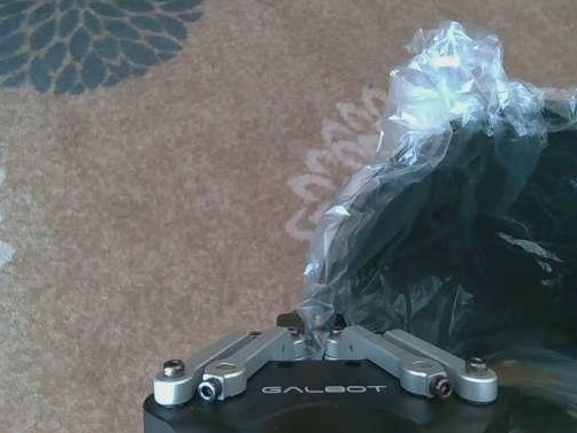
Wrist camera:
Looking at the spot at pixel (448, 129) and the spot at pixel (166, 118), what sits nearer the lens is the spot at pixel (448, 129).
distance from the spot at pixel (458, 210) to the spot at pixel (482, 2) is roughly 65.9 cm
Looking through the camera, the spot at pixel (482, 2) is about 72.9 cm away.
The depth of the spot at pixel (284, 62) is 63.1 cm.
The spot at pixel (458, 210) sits 21.6 cm from the camera.
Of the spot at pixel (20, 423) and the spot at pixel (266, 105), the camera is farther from the spot at pixel (266, 105).
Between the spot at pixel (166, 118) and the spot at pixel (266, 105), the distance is 13.0 cm.
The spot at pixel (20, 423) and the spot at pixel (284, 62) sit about 52.1 cm from each other.
